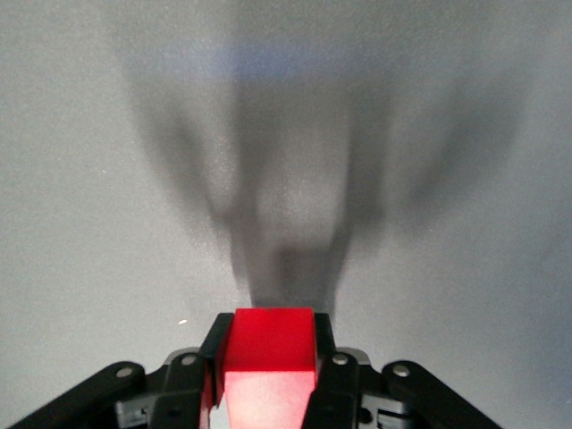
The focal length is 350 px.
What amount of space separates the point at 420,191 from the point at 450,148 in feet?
0.067

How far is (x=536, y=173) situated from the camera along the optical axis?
0.456 ft

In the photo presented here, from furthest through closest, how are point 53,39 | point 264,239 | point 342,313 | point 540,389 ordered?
1. point 540,389
2. point 342,313
3. point 264,239
4. point 53,39

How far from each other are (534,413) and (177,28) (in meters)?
0.309

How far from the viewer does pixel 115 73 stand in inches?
4.63

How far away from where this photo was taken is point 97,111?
124 millimetres

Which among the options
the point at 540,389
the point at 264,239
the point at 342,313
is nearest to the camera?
the point at 264,239

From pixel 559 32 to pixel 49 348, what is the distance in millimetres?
273

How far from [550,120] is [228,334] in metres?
0.149

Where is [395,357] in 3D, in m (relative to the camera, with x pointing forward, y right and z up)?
(0.202, 0.063, -0.083)

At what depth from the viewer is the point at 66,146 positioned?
131 millimetres

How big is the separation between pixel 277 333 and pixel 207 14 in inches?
4.47

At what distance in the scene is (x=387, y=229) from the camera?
153 mm

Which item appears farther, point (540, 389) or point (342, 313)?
point (540, 389)

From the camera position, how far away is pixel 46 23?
10.9cm

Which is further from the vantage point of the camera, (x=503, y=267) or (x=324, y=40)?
(x=503, y=267)

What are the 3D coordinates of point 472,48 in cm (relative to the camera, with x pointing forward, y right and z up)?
(11.4, 6.1, 5.6)

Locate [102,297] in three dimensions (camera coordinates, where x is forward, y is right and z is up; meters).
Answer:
(0.174, -0.094, -0.041)

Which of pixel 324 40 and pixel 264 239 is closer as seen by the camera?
pixel 324 40

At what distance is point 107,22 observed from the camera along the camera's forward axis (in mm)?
109

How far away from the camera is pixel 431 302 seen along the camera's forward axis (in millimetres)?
178

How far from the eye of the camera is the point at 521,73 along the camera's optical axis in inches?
4.66
